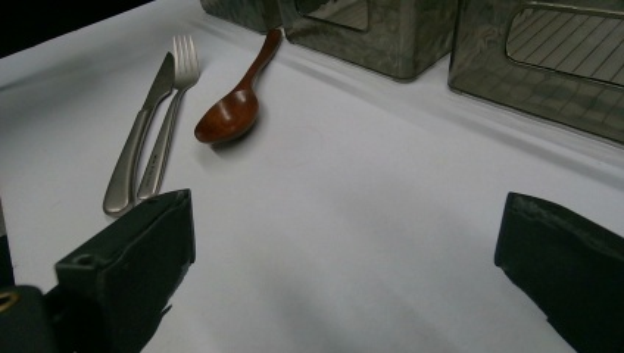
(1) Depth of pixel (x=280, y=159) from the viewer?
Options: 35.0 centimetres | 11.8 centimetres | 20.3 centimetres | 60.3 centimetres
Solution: 20.3 centimetres
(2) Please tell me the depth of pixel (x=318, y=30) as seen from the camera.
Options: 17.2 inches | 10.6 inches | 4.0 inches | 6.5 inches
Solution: 10.6 inches
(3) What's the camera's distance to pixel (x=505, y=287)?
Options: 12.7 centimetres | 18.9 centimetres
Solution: 12.7 centimetres
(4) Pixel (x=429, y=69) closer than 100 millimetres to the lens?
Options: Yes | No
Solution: No
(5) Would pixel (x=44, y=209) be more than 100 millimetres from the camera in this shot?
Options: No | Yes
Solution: Yes
